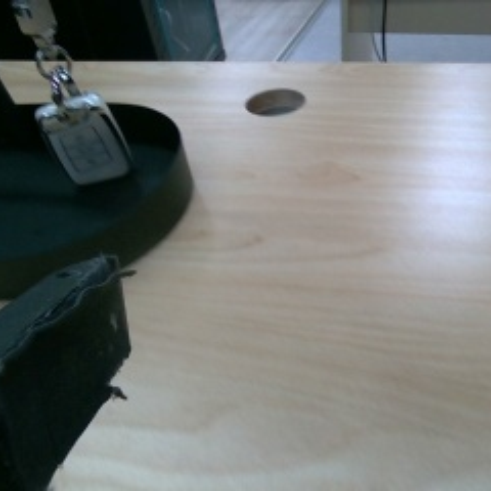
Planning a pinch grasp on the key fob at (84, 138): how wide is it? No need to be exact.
4 centimeters
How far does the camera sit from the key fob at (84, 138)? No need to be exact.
26 centimeters
